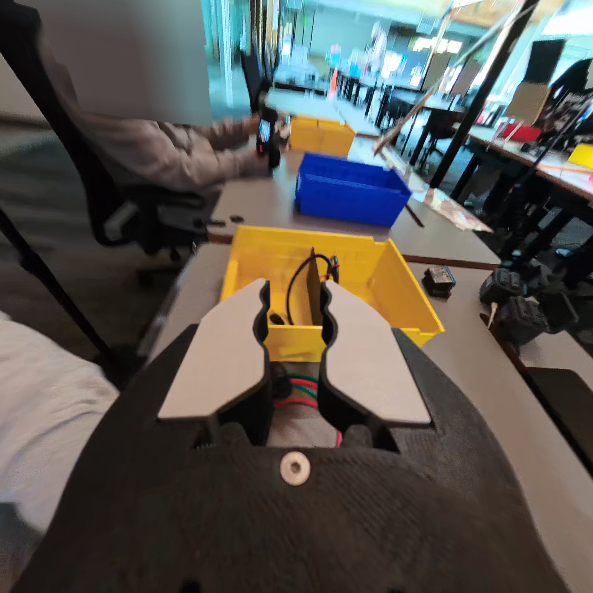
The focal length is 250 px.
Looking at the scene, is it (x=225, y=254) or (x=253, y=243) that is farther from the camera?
(x=225, y=254)

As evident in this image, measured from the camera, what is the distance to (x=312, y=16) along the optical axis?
4.493 meters

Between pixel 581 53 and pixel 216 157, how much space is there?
22.260ft

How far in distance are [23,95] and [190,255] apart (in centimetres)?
301.7

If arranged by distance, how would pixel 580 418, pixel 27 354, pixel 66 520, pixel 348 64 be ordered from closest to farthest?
1. pixel 66 520
2. pixel 27 354
3. pixel 580 418
4. pixel 348 64

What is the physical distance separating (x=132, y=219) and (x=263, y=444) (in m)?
0.907

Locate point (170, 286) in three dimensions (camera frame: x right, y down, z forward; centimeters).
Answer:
(-69.4, -5.5, 137.1)

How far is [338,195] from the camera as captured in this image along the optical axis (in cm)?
64.2

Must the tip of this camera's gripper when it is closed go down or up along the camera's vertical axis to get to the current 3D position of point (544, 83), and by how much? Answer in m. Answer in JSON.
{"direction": "up", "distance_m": 1.437}

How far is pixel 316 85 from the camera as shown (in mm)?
2860

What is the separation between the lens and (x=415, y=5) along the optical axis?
423.2cm

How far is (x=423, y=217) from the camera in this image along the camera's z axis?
0.794 metres

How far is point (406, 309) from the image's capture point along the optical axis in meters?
0.392

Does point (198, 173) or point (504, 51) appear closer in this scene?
point (198, 173)

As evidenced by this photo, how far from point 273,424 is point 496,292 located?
1.667ft

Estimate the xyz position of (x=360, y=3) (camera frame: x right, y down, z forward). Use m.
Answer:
(1.113, -5.118, 4.342)

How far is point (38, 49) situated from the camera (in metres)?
0.540

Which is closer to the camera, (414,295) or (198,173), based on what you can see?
(414,295)

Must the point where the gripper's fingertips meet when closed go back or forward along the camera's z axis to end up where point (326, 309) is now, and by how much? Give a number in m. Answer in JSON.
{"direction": "back", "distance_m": 0.041}

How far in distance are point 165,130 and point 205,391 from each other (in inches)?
34.93

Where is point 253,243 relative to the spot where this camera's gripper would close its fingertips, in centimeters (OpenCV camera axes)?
(-7.7, -8.8, 30.0)

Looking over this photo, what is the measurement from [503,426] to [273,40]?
6118mm

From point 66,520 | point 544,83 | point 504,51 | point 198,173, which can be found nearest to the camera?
point 66,520

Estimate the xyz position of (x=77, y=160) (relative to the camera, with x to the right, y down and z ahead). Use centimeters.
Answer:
(-61.5, -38.2, 69.8)

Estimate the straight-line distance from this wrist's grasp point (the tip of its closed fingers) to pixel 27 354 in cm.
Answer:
28.1

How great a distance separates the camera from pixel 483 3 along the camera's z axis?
4.179 m

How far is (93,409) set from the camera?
0.231 metres
